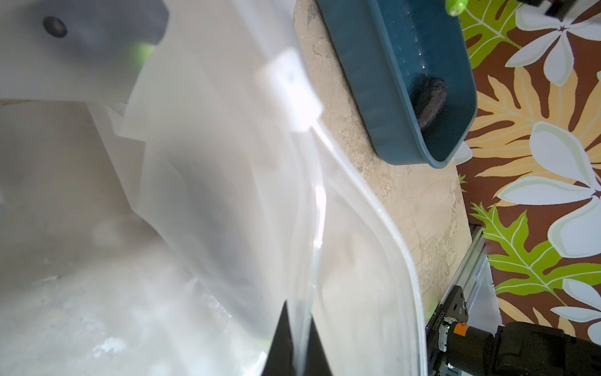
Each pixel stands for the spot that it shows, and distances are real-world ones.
point (271, 366) → point (479, 296) length - 64.4 cm.
point (479, 296) distance from viewpoint - 51.8 cm.
point (33, 287) rearward offset from point (271, 366) - 5.5 cm.
camera range to point (474, 259) - 51.9 cm.
camera-to-point (536, 207) distance - 47.8 cm.
farther object (point (536, 248) | point (230, 351)) - Point (536, 248).
